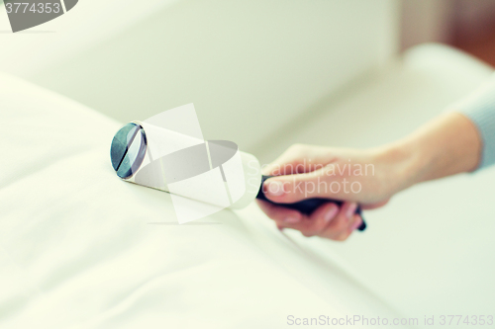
From the viewpoint of this photo, the lint roller @ [193, 167] is 17.2 inches away.
The range from the camera to the black roller handle @ [307, 204] is 22.0 inches.
Going straight from the black roller handle @ [307, 204] to the lint roller @ [193, 167] covers 6.0 inches.
The surface at [332, 12] has a depth from the camera of 28.5 inches.
The surface at [332, 12] lies at a distance from the surface at [483, 195] of about 10.3 inches.
Comparing the surface at [339, 38] and the surface at [444, 169], the smaller distance from the camera belongs to the surface at [444, 169].
In this image, the depth of the surface at [483, 195] is roughly 24.6 inches.
